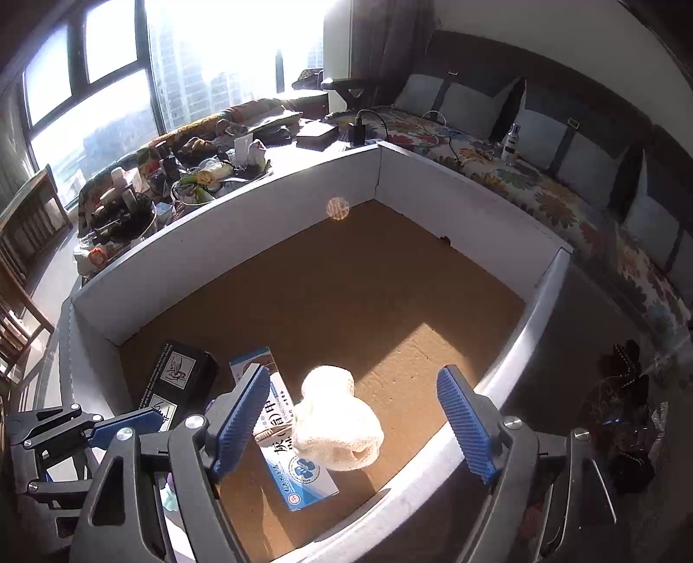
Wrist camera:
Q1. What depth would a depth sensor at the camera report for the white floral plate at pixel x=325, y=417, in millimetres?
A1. Not in this picture

Q2. Not the pixel distance, the real one: how far is the surface at x=141, y=201 from the surface at x=414, y=237, in millimetres?
A2. 592 millimetres

Q3. If I'm looking through this camera, how far away is the white-walled box at pixel x=433, y=190, in millimetres?
A3. 328 millimetres

